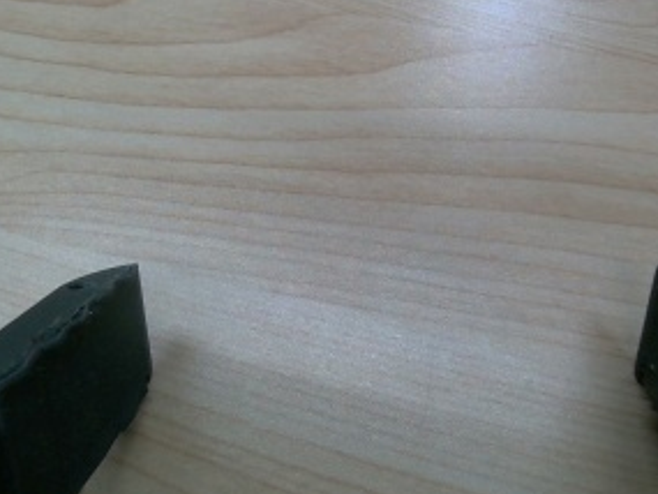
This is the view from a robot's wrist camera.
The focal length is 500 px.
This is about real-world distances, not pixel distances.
Prompt: Measure pixel (x=592, y=49) to pixel (x=421, y=377), straight line. A rough figure will do. Spell it out.
Response: Ten centimetres

Prompt: Along the viewing direction, how far away is pixel (x=421, y=377)? A rough figure will do. Spell it out.
Response: Nine centimetres

Prompt: Let me know whether pixel (x=485, y=141) is farther from the camera than 6 centimetres.
Response: Yes

Prompt: Now find how far pixel (x=485, y=141) is from pixel (x=204, y=61). A rough figure will do. Spell it out.
Response: Eight centimetres

Prompt: What's the camera depth reading for pixel (x=225, y=372)? A rough figure will do. Spell it out.
Response: Ten centimetres

Prompt: Would you say pixel (x=592, y=49) lies more than 7 centimetres from where the camera is?
Response: Yes

